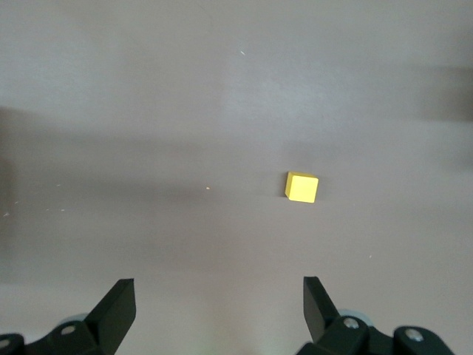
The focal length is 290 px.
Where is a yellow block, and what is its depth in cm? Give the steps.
Position in the image: (301, 185)
Edges: (286, 184), (316, 189)
Apparent size = sqrt((316 - 286)^2 + (189 - 184)^2) = 30 px
True size: about 5.9 cm
Distance from the camera = focal length * true size / apparent size = 290 * 5.9 / 30 = 57.0 cm
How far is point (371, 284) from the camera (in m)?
0.641
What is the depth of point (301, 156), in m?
0.581
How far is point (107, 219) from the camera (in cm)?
60.9
